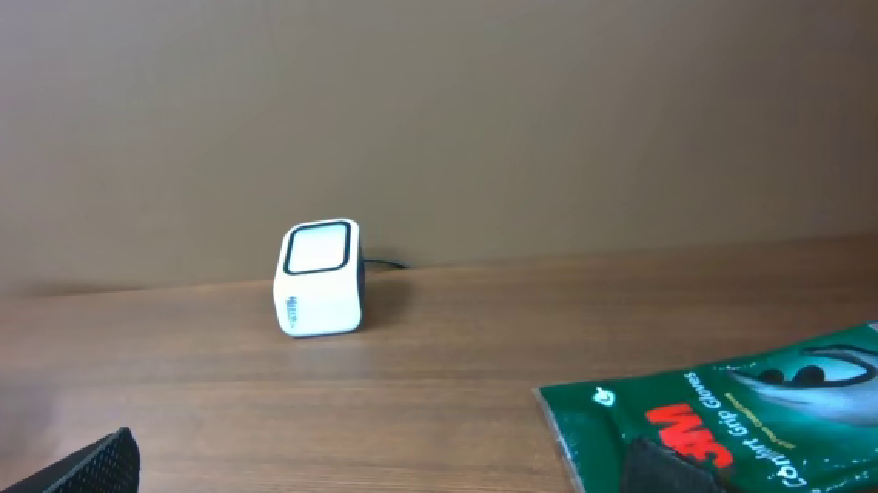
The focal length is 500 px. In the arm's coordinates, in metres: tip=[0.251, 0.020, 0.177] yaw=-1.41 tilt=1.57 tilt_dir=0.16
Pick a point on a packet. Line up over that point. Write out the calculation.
Packet: pixel (726, 424)
Spot straight below the gripper: below the image
Error right in the image ≈ 0.192 m
Error up in the image ≈ 0.174 m
Image right, in the arm's axes = (cos(yaw), sin(yaw)) = (cos(-1.41), sin(-1.41)) = (0.160, -0.987)
Image up, in the arm's axes = (-sin(yaw), cos(yaw)) = (0.987, 0.160)
Move = error right × image right + error up × image up = 0.192 × (0.160, -0.987) + 0.174 × (0.987, 0.160) = (0.202, -0.162) m
New position = tip + move = (0.251, 0.020) + (0.202, -0.162) = (0.453, -0.142) m
Distance to move = √(0.202² + (-0.162)²) = 0.259 m
Already lined up (within 0.02 m)? 0.259 ≥ 0.02, so no
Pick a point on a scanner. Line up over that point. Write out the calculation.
Scanner: pixel (316, 278)
Spot straight below the gripper: below the image
Error right in the image ≈ -0.088 m
Error up in the image ≈ 0.392 m
Image right, in the arm's axes = (cos(yaw), sin(yaw)) = (cos(-1.41), sin(-1.41)) = (0.160, -0.987)
Image up, in the arm's axes = (-sin(yaw), cos(yaw)) = (0.987, 0.160)
Move = error right × image right + error up × image up = -0.088 × (0.160, -0.987) + 0.392 × (0.987, 0.160) = (0.373, 0.150) m
New position = tip + move = (0.251, 0.020) + (0.373, 0.150) = (0.624, 0.170) m
Distance to move = √(0.373² + 0.150²) = 0.402 m
Already lined up (within 0.02 m)? 0.402 ≥ 0.02, so no
